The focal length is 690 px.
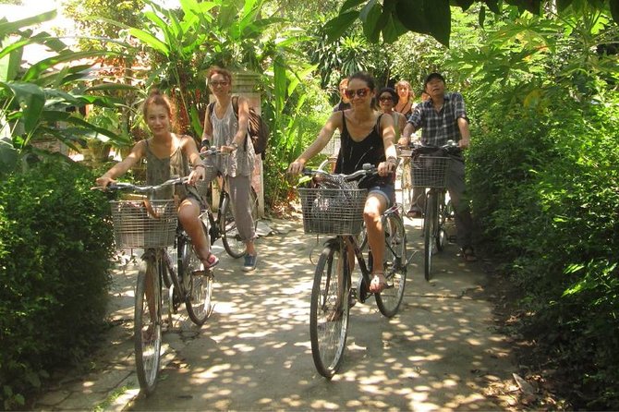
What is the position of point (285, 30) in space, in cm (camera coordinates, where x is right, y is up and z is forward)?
(-37, 267, 1041)

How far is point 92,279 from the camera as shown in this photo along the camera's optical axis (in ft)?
16.4

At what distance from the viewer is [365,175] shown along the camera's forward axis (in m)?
5.03

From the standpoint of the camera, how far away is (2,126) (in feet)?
18.3

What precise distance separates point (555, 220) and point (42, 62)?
4516 mm

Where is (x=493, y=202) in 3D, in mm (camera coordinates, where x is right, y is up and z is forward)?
(1926, 34, 7180)

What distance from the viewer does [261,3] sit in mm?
9305

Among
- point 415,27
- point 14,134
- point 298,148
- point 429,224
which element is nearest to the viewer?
point 415,27

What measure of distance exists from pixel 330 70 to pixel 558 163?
22178 millimetres

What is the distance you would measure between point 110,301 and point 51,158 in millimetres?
1375

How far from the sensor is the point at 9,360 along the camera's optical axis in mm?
3977

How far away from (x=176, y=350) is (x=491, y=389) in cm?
232

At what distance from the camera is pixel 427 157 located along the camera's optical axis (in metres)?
7.00

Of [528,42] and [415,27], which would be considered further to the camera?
[528,42]

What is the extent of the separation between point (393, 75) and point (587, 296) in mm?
19734

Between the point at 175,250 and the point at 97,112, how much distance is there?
603 centimetres

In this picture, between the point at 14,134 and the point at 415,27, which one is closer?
the point at 415,27

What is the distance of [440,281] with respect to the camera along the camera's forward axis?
7.07m

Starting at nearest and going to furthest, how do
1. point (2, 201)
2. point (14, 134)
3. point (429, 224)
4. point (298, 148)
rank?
point (2, 201)
point (14, 134)
point (429, 224)
point (298, 148)

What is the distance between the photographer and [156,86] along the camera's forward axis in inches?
373

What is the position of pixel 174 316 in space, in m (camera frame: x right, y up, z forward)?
(-1.15, -0.94, 5.84)

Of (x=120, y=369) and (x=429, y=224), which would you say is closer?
(x=120, y=369)

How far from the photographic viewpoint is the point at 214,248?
8547 millimetres
